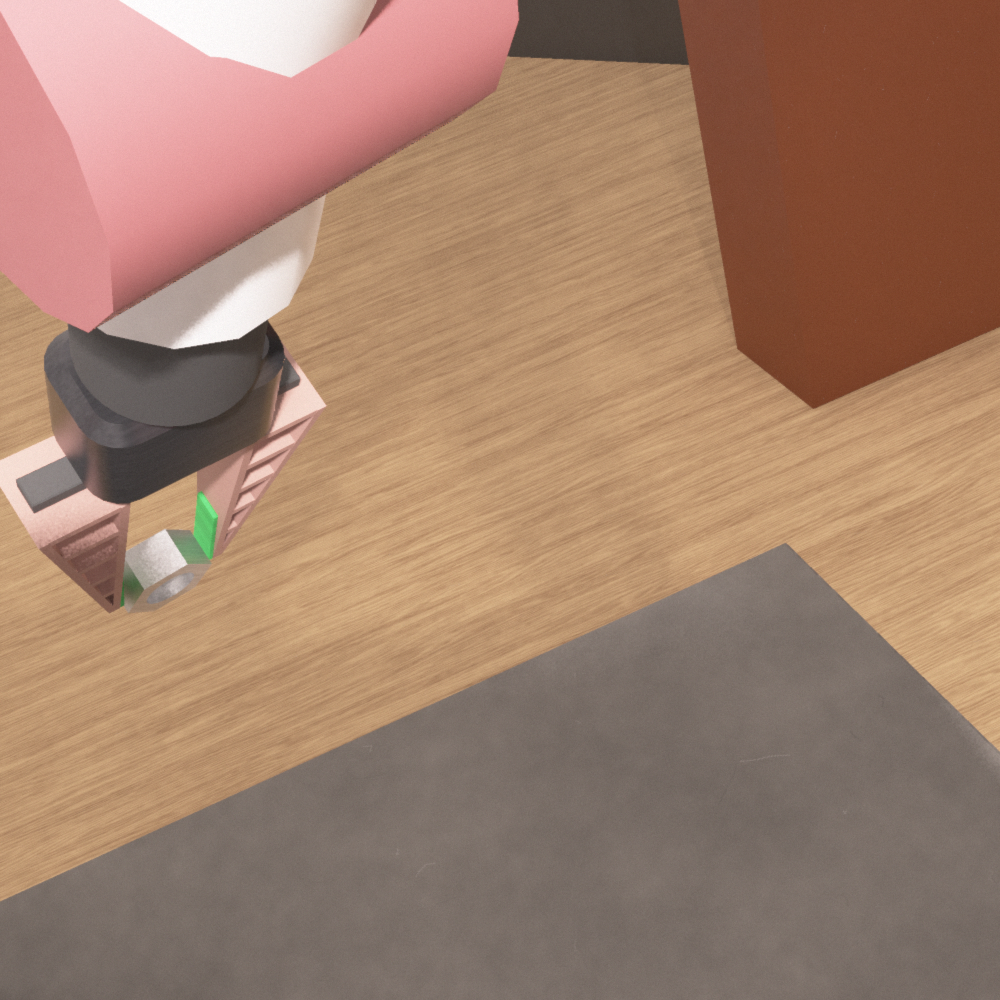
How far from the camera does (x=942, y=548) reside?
5.432 ft

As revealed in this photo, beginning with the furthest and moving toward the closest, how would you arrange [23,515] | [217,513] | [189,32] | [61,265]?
[217,513]
[23,515]
[61,265]
[189,32]

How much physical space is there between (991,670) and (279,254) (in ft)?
4.480

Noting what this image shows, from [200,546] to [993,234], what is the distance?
169.7cm

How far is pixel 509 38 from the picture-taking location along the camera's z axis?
25.3 centimetres

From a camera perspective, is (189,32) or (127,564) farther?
(127,564)

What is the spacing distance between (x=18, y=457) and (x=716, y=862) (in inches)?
11.15

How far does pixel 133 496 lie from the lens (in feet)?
1.235

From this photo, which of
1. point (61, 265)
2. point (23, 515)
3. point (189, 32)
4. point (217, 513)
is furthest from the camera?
point (217, 513)

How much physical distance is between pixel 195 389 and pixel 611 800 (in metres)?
0.266

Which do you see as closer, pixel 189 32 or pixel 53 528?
pixel 189 32

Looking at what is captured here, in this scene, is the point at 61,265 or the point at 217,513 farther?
the point at 217,513

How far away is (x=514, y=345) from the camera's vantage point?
93.20 inches

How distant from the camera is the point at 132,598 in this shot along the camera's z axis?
0.495m

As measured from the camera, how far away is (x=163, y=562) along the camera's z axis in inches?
19.40

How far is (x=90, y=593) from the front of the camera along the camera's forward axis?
45.4cm

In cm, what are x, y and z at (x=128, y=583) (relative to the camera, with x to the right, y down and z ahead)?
(-14.2, 3.2, 49.4)

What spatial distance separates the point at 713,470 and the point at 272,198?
171.5cm

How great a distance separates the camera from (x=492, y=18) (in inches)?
9.62

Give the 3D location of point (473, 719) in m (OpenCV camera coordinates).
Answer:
(-0.012, 0.097, 0.569)

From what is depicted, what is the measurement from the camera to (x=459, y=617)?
1790mm

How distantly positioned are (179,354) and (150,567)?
0.198 meters

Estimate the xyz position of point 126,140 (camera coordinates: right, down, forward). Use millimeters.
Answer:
(-58, -56, 200)
